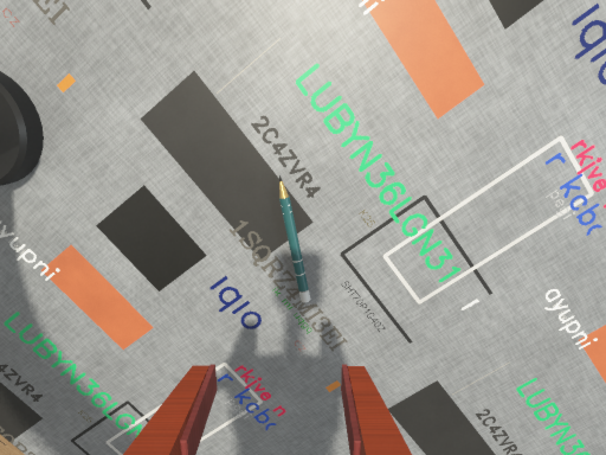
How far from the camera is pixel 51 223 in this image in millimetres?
301

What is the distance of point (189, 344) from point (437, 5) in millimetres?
333

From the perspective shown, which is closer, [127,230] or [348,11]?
[348,11]

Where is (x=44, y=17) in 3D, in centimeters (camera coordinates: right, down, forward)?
(-18.2, -14.8, 25.6)

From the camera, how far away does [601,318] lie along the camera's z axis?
0.315 m

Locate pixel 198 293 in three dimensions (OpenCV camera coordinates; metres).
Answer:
(-0.091, 0.057, 0.317)

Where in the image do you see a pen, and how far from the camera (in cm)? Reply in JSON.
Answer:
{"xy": [294, 243], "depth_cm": 29.3}

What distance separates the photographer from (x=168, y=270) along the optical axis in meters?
0.311

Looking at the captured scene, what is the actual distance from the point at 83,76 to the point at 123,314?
19.6cm

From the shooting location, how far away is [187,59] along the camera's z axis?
26.2 cm

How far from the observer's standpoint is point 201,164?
0.932 ft

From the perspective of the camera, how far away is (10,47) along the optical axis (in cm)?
26.3

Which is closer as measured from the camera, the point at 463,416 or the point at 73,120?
the point at 73,120

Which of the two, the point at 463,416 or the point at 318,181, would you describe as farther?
the point at 463,416

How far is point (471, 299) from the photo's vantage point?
31.2 centimetres

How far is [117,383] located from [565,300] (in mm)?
410

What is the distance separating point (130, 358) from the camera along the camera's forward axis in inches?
13.29

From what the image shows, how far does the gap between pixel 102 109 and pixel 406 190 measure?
24.0cm
